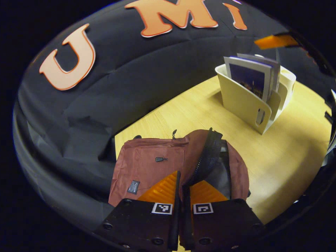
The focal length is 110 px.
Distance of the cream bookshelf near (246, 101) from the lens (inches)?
Approx. 11 inches
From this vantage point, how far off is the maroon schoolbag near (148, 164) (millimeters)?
Approx. 325 millimeters
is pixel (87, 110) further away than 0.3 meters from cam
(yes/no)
Yes
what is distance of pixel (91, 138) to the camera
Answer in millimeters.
Approx. 507 millimeters
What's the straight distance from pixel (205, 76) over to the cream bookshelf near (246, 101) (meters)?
Approx. 0.39 meters
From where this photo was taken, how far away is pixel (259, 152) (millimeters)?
Approx. 278 millimeters
